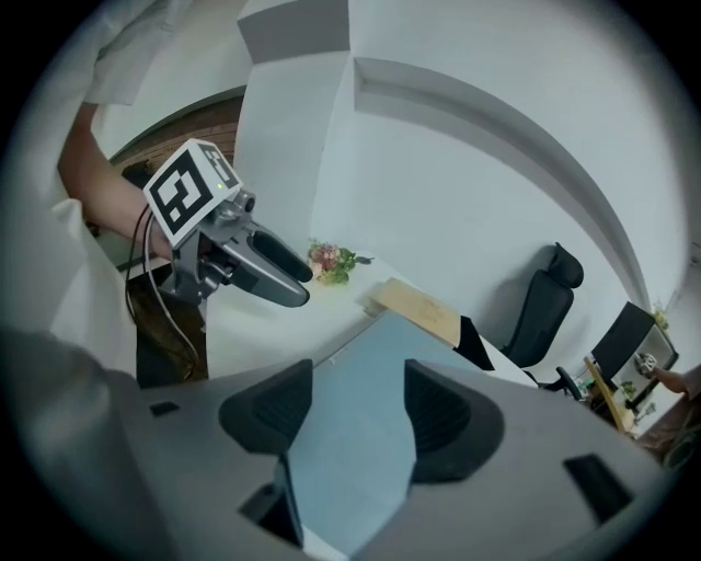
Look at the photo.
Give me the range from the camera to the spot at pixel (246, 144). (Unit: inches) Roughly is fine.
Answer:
Looks like 18 in.
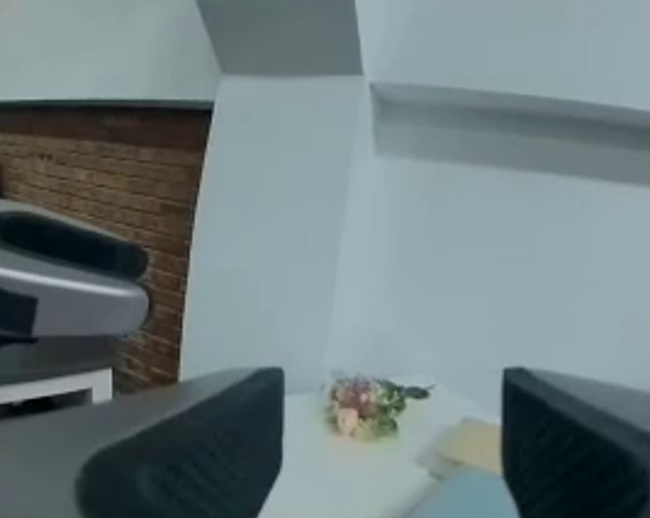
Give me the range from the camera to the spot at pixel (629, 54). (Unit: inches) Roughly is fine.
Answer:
Looks like 22 in.
